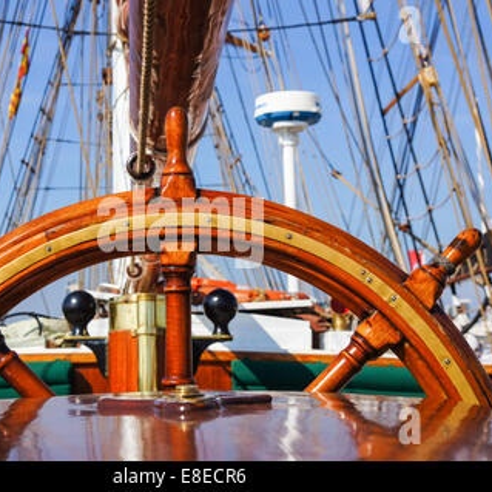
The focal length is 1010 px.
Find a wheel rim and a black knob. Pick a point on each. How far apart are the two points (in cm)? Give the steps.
Wheel rim: pixel (208, 227), depth ≈ 173.9 cm
Black knob: pixel (221, 309), depth ≈ 242.1 cm
Offset across the image ≈ 18.9 cm
Depth offset = 242.1 − 173.9 = 68.2 cm
Distance = √(offset across the image² + depth offset²) = √(18.9² + 68.2²) = 70.8 cm
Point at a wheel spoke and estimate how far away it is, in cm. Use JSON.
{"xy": [383, 329], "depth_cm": 177.7}
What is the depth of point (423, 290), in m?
1.757
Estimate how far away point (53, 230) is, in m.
1.784
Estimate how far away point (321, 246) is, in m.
1.772
